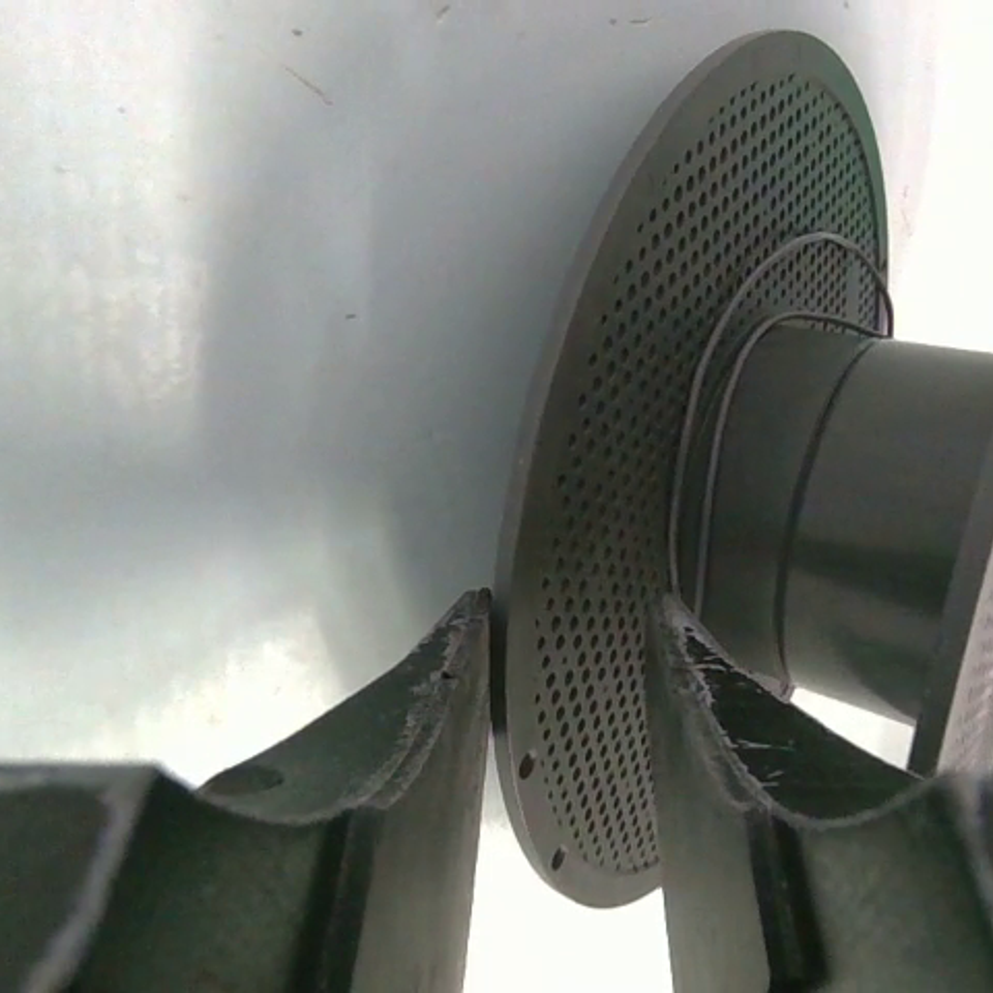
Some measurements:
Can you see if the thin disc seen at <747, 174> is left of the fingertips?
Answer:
No
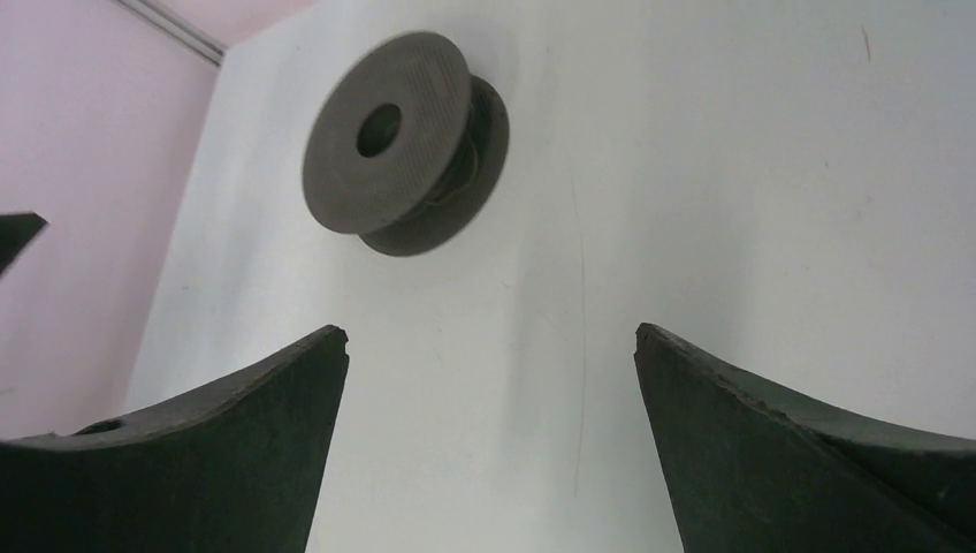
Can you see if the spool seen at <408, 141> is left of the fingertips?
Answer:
Yes
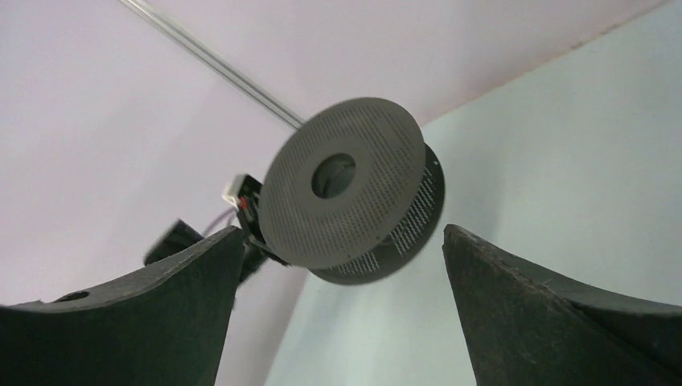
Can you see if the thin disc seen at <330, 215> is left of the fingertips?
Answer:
Yes
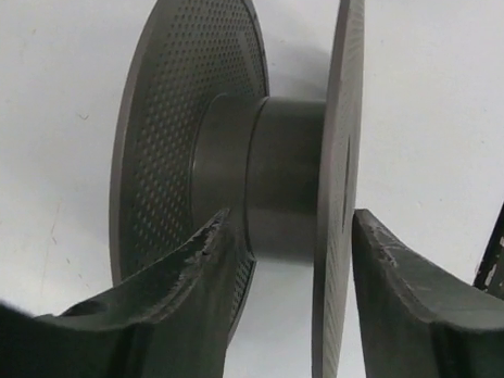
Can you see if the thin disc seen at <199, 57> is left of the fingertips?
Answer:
Yes
